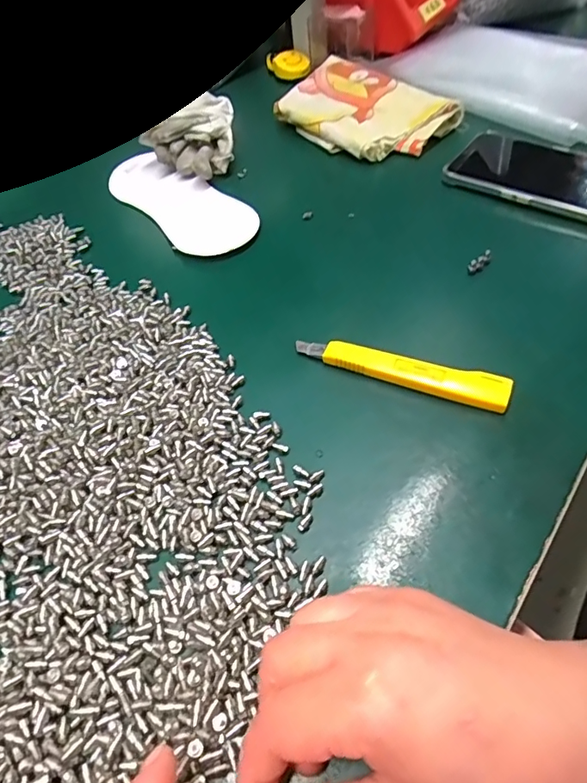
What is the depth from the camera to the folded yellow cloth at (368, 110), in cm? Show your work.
Edge pixels: (274, 105), (463, 114)
Real size parallel to the image plane ≈ 19.2 cm
Apparent size = √((463 - 274)² + (114 - 105)²) = 189 px
Focal length ≈ 490 px
Distance from the camera = focal length · real size / apparent size = 490 · 19.2 / 189 = 49.8 cm
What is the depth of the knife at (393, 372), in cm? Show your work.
Edge pixels: (295, 344), (510, 397)
Real size parallel to the image plane ≈ 13.8 cm
Apparent size = √((510 - 295)² + (397 - 344)²) = 221 px
Distance from the camera = focal length · real size / apparent size = 490 · 13.8 / 221 = 30.6 cm
